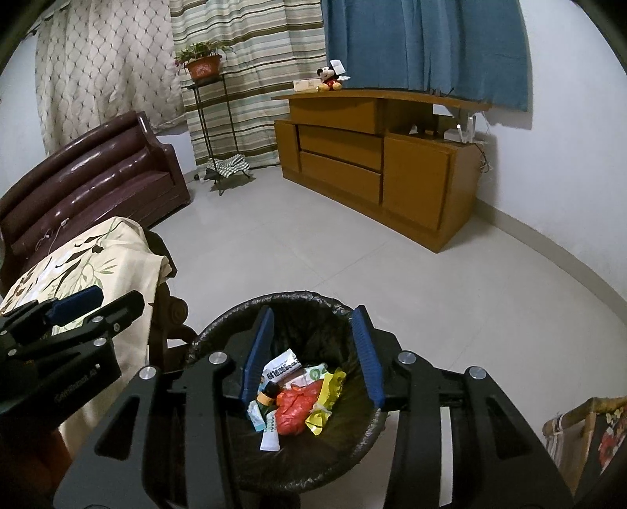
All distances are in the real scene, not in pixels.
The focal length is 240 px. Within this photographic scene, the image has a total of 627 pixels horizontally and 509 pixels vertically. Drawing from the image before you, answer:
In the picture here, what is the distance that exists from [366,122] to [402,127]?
0.581ft

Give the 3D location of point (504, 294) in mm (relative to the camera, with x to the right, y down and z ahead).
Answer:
(825, 179, 795)

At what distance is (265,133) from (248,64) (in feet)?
2.275

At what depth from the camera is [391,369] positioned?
7.4 cm

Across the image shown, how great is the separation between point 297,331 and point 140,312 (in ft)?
0.760

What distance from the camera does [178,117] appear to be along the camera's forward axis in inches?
71.07

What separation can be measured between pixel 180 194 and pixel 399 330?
5.881ft

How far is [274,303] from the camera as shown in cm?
31.4

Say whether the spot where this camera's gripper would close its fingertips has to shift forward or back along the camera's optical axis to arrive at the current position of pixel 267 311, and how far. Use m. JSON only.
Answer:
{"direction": "back", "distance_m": 0.018}

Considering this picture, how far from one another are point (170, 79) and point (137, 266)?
7.863 feet

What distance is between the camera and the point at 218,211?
1620mm

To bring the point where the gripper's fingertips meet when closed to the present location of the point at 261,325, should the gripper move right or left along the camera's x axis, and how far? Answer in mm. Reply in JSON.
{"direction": "left", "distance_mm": 24}

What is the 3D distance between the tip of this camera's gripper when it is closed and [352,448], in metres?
0.140

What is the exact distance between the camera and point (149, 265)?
26.1cm

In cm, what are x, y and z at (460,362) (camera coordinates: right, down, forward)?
(48.5, 36.1, 63.1)

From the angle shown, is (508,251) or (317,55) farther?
(317,55)

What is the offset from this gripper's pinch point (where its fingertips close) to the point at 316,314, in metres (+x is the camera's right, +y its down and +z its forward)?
(0.002, 0.041, 0.171)

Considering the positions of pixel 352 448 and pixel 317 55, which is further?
pixel 317 55

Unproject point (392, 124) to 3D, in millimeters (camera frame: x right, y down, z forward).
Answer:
(353, -575, 935)

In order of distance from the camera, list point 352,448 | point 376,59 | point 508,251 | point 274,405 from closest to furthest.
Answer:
point 352,448 → point 274,405 → point 508,251 → point 376,59

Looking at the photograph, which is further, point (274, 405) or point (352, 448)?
point (274, 405)

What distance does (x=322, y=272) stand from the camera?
1040mm

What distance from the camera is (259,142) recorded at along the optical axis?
197.8cm

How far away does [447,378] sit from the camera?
6.7 centimetres

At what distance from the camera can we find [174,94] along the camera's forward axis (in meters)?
1.648

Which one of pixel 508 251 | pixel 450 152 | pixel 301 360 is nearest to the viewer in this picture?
pixel 301 360

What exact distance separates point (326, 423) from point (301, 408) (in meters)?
0.036
